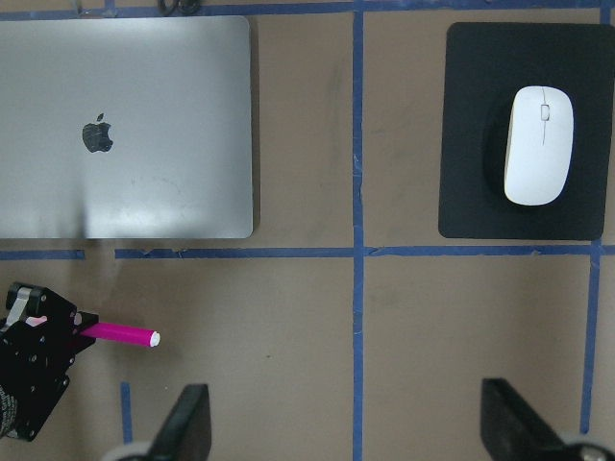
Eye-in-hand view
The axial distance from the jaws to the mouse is 265 mm.
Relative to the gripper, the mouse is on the right.
